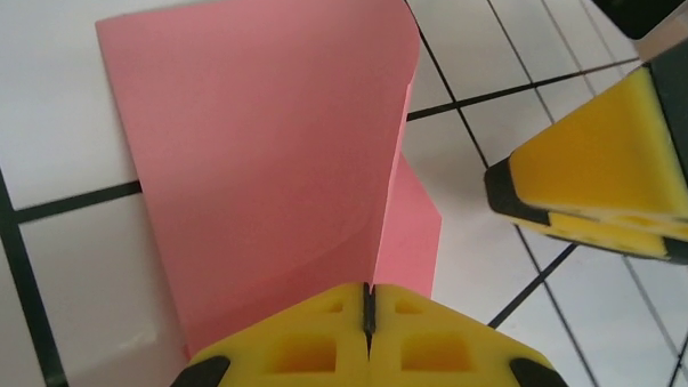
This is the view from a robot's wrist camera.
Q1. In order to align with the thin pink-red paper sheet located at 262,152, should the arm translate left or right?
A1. I'd say left.

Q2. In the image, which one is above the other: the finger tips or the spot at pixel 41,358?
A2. The finger tips appear above the spot at pixel 41,358 in the image.

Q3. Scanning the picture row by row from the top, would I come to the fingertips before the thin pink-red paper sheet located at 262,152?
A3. No.

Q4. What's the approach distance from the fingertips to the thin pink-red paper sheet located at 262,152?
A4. About 6.9 cm, forward only.

